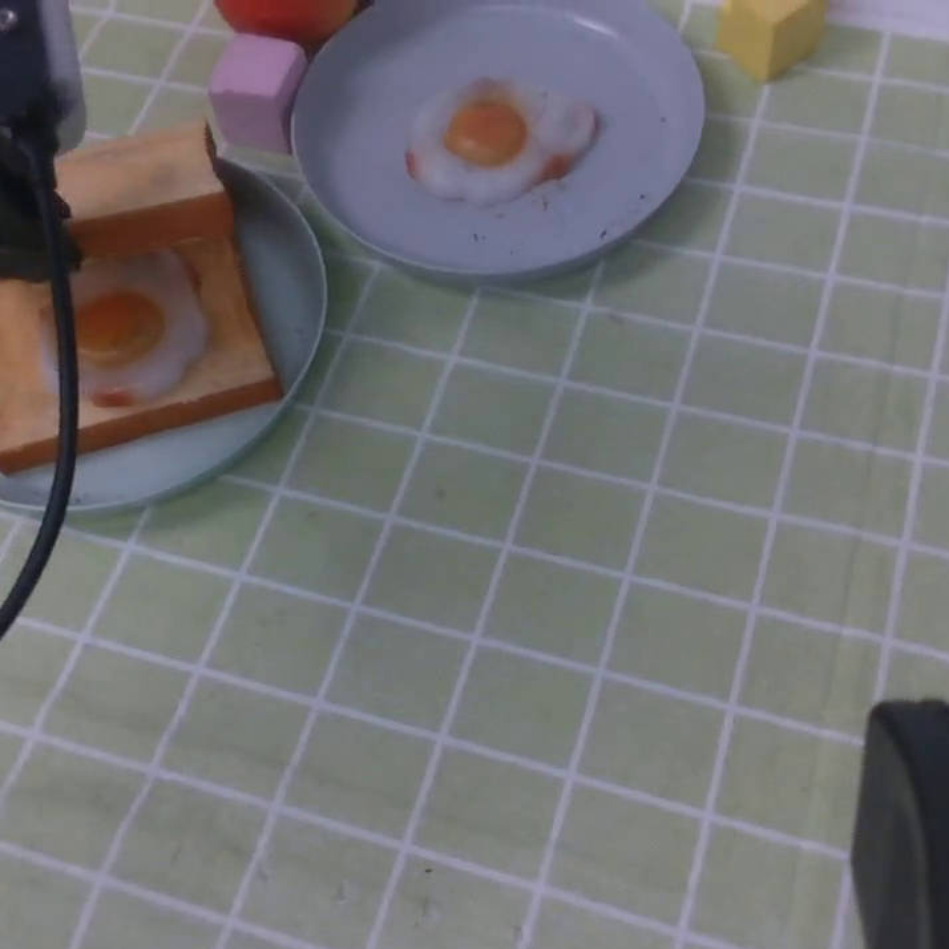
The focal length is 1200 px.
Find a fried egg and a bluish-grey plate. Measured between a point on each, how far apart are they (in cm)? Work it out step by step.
Fried egg: pixel (503, 134), depth ~ 55.3 cm
Bluish-grey plate: pixel (590, 48), depth ~ 58.8 cm
Gap across the image ~ 6.8 cm
Depth gap = 58.8 - 55.3 = 3.5 cm
Total distance = sqrt(gap across the image**2 + depth gap**2) = sqrt(6.8**2 + 3.5**2) = 7.6 cm
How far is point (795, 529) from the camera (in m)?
0.462
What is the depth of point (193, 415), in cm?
49.2
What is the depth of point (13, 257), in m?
0.387
